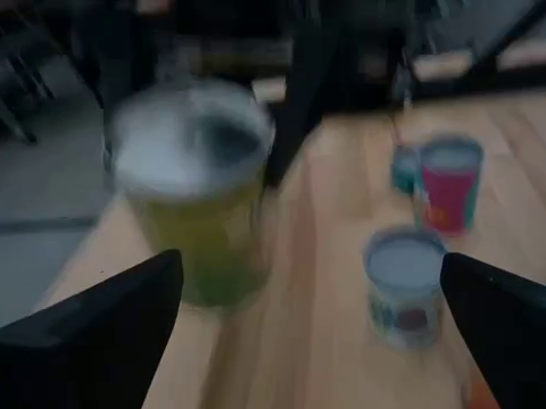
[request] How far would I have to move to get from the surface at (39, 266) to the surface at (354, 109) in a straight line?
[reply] 184.9 cm
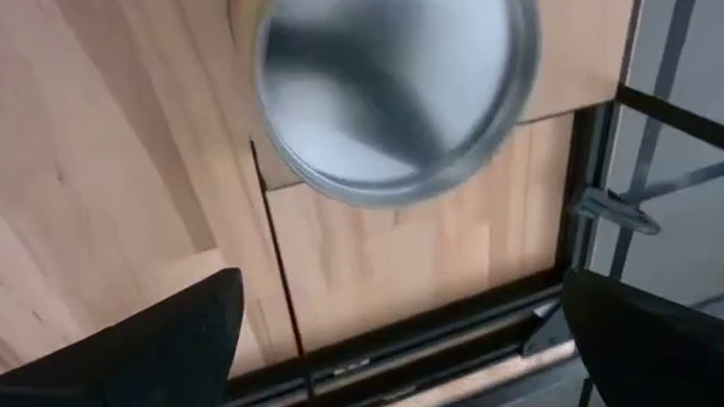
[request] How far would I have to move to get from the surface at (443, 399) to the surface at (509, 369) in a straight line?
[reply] 7.3 cm
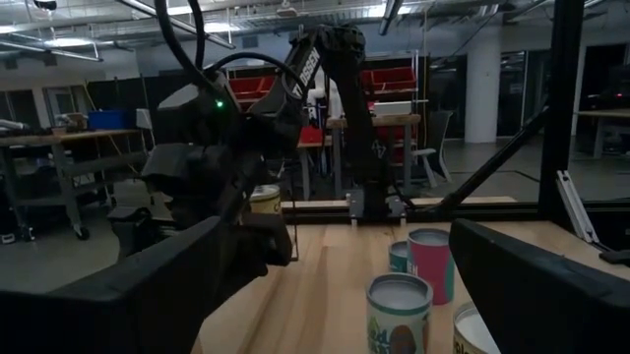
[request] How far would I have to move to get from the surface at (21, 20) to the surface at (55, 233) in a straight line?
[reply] 349.1 cm
